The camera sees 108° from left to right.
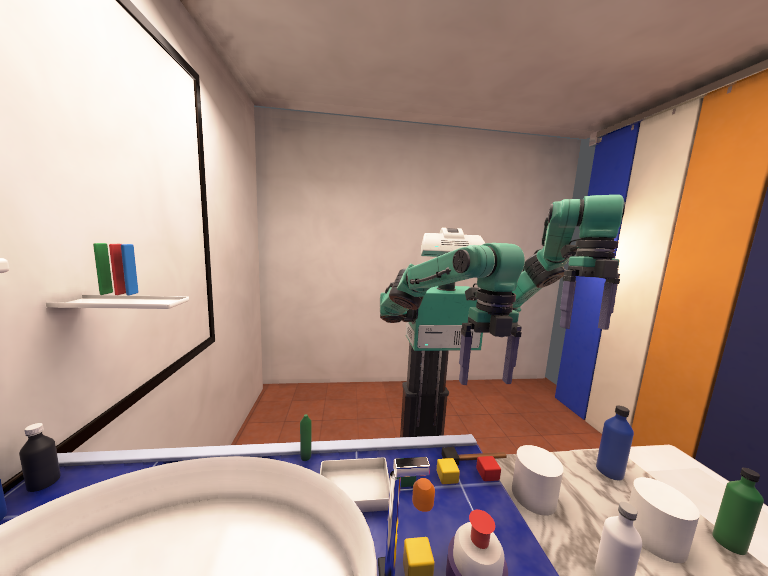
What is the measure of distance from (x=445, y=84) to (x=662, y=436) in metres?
2.82

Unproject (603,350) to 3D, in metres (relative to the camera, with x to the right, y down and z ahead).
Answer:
(1.841, 0.524, 2.349)

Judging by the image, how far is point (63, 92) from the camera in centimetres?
80.3

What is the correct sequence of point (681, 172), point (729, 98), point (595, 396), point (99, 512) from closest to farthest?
point (99, 512)
point (729, 98)
point (681, 172)
point (595, 396)

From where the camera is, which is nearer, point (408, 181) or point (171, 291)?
point (171, 291)

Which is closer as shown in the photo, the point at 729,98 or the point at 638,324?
the point at 729,98

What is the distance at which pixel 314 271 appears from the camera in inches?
108.79

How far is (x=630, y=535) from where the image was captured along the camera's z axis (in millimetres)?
550

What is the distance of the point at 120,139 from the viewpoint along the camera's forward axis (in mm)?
1005

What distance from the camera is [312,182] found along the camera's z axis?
261.8 cm

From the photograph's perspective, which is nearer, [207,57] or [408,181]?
[207,57]

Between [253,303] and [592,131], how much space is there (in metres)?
3.47

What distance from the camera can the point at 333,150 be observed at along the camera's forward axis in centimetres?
259.2

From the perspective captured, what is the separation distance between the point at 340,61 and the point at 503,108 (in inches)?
52.06

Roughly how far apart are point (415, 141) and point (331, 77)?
3.288 ft

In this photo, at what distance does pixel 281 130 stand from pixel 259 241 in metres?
1.02

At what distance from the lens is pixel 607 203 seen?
535mm

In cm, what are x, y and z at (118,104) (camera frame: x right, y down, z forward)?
(-94.1, -65.1, 99.3)

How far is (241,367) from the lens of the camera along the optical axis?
7.284 feet

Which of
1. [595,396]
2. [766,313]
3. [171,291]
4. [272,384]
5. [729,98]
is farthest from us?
[272,384]

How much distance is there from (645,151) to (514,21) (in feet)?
4.87

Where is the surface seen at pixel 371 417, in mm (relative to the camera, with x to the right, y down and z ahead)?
(-109, 1125, 2433)

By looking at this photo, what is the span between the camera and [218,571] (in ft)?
1.72
